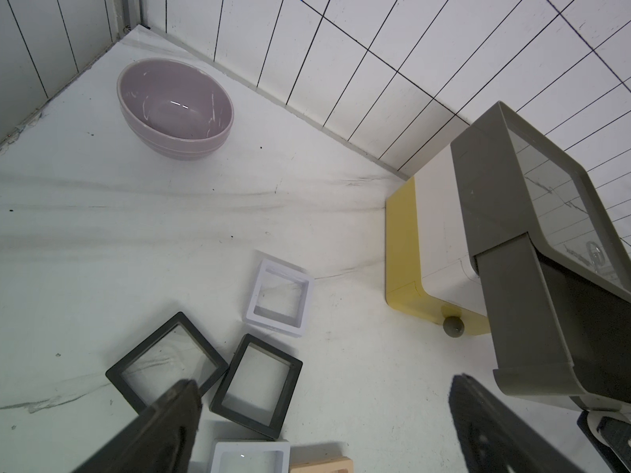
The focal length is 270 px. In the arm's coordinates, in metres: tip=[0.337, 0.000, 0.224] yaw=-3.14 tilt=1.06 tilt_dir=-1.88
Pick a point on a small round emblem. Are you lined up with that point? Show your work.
Small round emblem: pixel (594, 250)
Spot straight below the gripper: (215, 392)
Gap right in the picture ~ 0.341 m
Gap up in the picture ~ 0.128 m
Picture right, in the arm's axes = (cos(yaw), sin(yaw)) = (cos(-3.14), sin(-3.14)) = (-1.000, -0.002)
Picture up, in the arm's axes = (-sin(yaw), cos(yaw)) = (0.002, -1.000)
Move = gap right * picture right + gap up * picture up = 0.341 * (-1.000, -0.002) + 0.128 * (0.002, -1.000) = (-0.341, -0.129) m
Goal = tip + move = (0.337, 0.000) + (-0.341, -0.129) = (-0.004, -0.129) m
Distance to move = sqrt((-0.341)**2 + (-0.129)**2) = 0.365 m
Lined up (within 0.02 m)? 0.365 >= 0.02, so no
